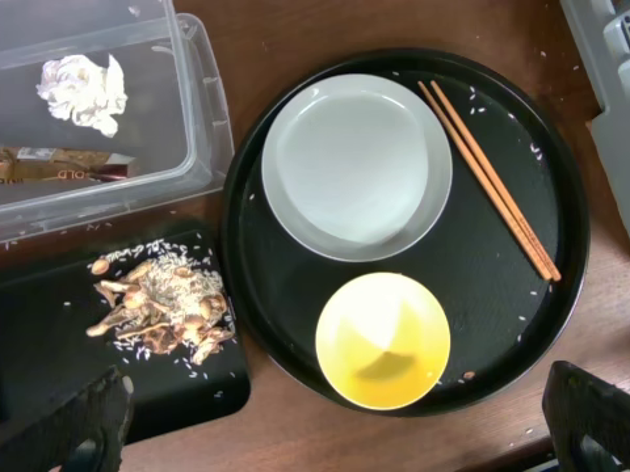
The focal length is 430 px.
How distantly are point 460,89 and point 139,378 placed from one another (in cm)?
43.8

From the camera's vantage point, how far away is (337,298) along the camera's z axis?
15.05 inches

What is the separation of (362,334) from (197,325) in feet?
0.526

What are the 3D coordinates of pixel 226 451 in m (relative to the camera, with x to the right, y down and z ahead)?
(-0.087, 0.213, 0.423)

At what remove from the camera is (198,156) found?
0.368m

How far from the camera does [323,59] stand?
45.2 centimetres

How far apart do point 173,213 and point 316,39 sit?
0.775 ft

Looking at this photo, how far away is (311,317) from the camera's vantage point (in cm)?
42.7

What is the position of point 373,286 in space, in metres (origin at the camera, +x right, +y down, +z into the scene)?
(0.055, 0.047, 0.395)

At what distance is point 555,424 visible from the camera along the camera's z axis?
8.9 cm

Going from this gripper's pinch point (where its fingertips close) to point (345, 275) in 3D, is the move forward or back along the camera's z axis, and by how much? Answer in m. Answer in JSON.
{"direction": "forward", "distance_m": 0.334}

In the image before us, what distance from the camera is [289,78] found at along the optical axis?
0.452 meters

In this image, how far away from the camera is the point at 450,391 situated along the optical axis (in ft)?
1.364

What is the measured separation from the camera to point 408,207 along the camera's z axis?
42.9cm

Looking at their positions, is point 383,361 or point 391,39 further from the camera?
point 391,39

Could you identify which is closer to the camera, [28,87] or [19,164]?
[19,164]

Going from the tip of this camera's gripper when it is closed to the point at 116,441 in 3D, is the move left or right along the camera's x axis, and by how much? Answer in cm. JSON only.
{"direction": "left", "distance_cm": 4.7}

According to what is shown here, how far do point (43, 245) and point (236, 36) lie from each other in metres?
0.293

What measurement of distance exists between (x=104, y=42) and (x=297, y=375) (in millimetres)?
394

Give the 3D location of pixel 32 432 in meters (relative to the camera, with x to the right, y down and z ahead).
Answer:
(-0.045, 0.031, 0.069)

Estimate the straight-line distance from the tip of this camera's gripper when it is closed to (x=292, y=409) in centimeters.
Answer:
35.9

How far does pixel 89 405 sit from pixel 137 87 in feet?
1.427

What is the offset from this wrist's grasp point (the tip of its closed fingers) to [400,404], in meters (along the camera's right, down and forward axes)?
(0.071, 0.114, 0.274)

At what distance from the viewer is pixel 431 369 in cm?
38.2
